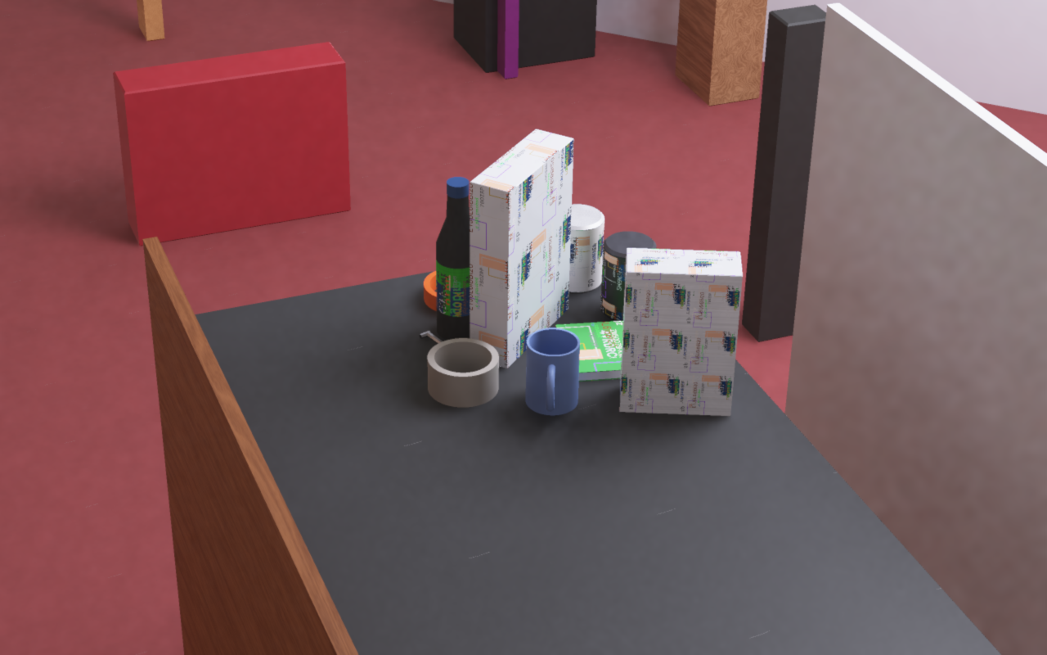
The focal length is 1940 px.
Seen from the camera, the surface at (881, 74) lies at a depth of 2.77 meters.
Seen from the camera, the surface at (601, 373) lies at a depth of 2.59 meters.
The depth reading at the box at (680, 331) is 2.46 meters.
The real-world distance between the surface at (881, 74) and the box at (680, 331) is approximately 0.57 meters.
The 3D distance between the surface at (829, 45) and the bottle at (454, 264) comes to 0.70 meters.
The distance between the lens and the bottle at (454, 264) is 2.61 meters.
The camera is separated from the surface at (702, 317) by 2.45 meters.
